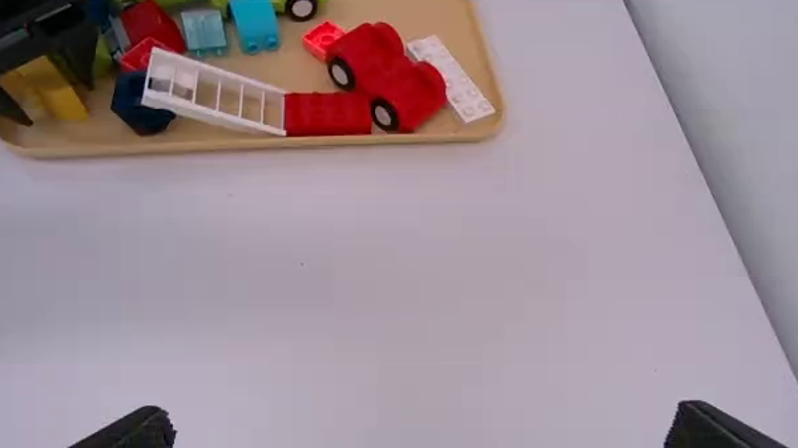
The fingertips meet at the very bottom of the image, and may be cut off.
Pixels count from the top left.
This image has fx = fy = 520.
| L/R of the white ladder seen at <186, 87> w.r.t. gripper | left |
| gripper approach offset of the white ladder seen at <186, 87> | 12.3 in |
